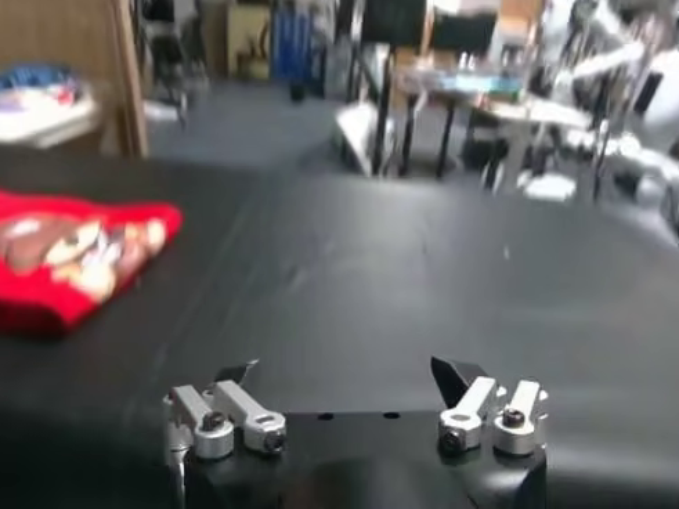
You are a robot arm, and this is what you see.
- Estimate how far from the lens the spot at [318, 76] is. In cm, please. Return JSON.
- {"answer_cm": 640.0}
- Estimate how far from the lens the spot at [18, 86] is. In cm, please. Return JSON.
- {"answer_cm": 104.2}
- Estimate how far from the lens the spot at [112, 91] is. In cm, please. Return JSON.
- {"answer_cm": 130.9}
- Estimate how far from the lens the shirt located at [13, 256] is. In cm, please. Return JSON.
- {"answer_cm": 39.7}
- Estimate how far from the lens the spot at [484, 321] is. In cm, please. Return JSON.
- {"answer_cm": 45.3}
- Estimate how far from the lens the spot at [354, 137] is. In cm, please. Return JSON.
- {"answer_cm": 334.4}
